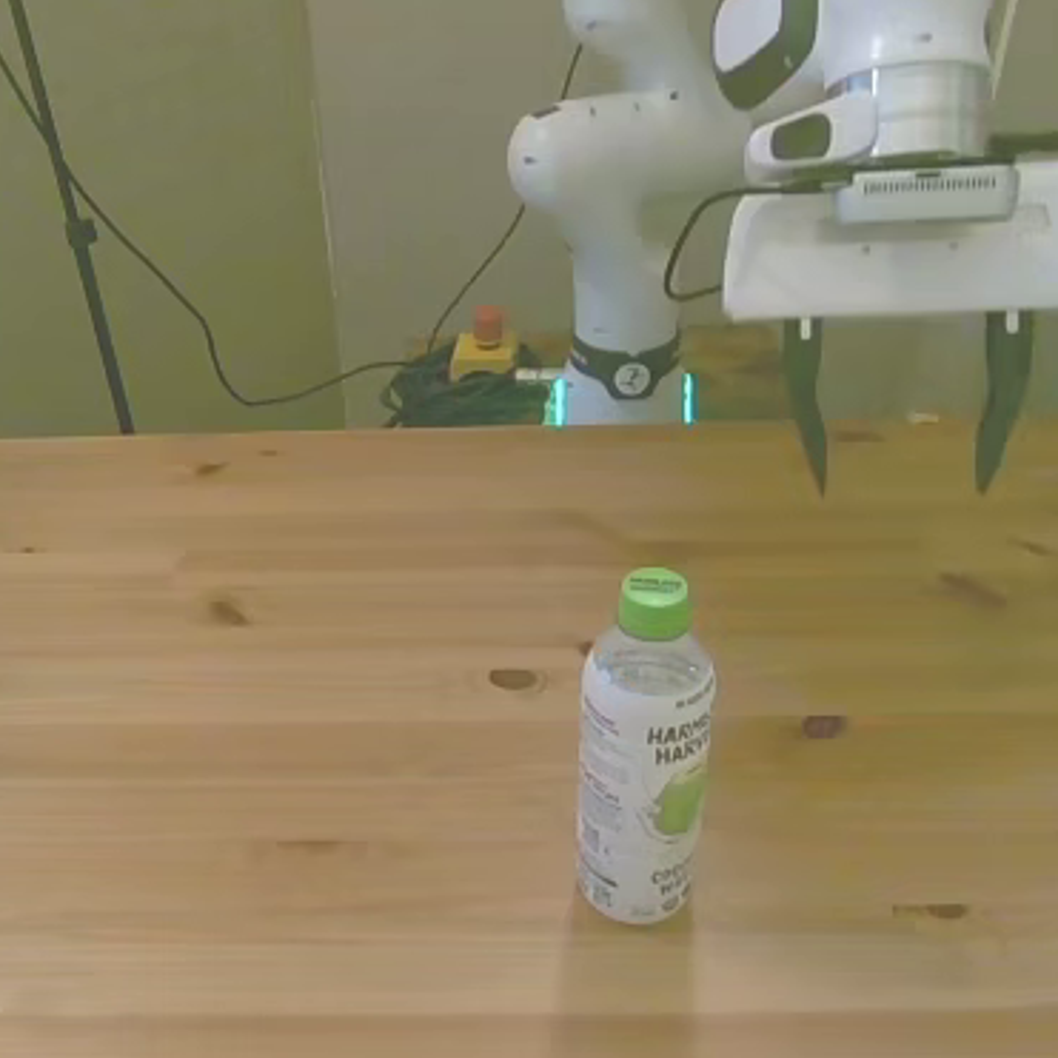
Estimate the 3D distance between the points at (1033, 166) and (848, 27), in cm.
12.3
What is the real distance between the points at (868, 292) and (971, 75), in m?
0.118
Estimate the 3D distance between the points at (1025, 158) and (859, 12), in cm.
12.1
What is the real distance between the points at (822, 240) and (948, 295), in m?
0.073
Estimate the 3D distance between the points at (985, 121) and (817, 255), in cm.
10.6
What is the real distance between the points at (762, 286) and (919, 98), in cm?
12.1
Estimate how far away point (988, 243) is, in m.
0.600
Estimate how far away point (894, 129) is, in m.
0.581
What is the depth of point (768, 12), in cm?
64.3
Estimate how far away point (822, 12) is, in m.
0.614
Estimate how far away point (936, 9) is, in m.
0.573
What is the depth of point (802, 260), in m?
0.620
